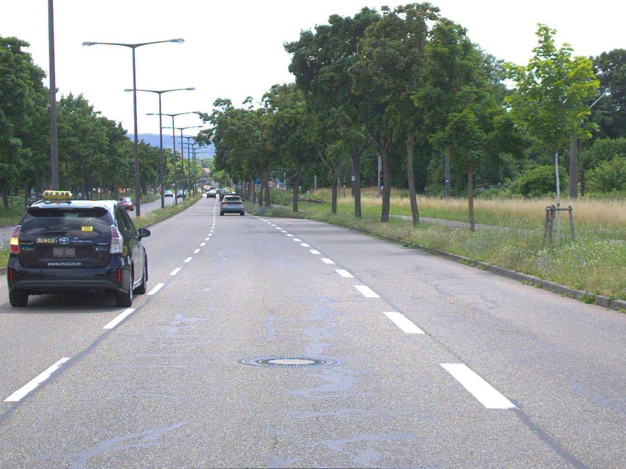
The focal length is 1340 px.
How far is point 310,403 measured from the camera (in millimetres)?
10367

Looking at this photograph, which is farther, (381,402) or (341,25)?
(341,25)

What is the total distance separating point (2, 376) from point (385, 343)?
4.76m

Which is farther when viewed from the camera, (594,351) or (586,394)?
(594,351)

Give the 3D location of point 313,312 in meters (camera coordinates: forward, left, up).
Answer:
(18.64, -0.01, -1.07)

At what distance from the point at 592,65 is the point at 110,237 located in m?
15.8

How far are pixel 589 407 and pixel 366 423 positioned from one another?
208 cm

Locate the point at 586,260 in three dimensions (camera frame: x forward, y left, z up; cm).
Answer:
(2478, -504, -47)

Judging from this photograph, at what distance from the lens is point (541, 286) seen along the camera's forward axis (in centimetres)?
2475

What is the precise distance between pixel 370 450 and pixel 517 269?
68.6ft

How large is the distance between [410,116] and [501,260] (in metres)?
23.3

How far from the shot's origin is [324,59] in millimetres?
68425

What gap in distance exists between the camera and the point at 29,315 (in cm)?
1776

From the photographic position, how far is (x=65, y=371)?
480 inches

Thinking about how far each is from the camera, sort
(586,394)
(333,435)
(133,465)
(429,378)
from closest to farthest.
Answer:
(133,465), (333,435), (586,394), (429,378)

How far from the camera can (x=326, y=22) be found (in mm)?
67139

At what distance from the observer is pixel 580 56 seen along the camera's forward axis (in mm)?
31404

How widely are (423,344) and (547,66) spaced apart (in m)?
18.0

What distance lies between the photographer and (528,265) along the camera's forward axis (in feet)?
92.1

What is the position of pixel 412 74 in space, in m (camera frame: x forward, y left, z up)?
(53.70, -3.97, 6.36)

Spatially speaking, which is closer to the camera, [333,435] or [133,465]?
[133,465]

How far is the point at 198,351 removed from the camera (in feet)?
45.8

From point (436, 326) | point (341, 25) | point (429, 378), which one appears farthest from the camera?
point (341, 25)
